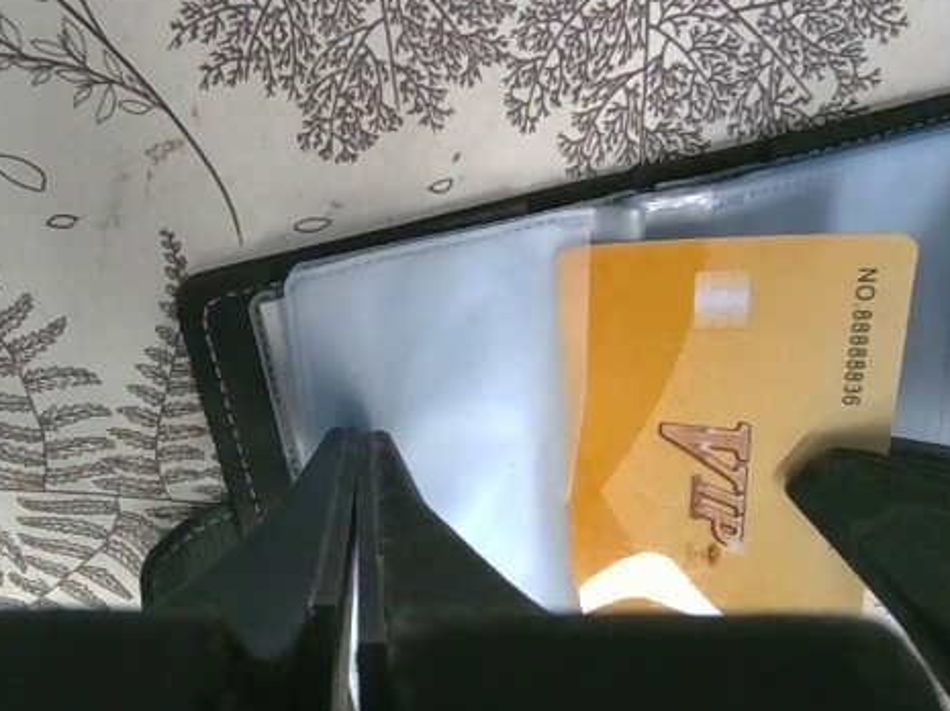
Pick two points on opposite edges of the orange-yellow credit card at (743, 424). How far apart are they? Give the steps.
True size ≈ 5.1 cm
Endpoints: (579, 429), (891, 421)
Apparent size = √((891 - 579)² + (429 - 421)²) = 312 px
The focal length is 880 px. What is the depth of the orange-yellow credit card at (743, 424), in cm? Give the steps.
Depth = focal length · true size / apparent size = 880 · 5.1 / 312 = 14.4 cm
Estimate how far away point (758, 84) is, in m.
0.145
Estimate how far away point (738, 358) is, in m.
0.147
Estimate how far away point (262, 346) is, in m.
0.141
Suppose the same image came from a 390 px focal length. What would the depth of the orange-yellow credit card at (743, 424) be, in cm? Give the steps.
Depth = focal length · true size / apparent size = 390 · 5.1 / 312 = 6.4 cm
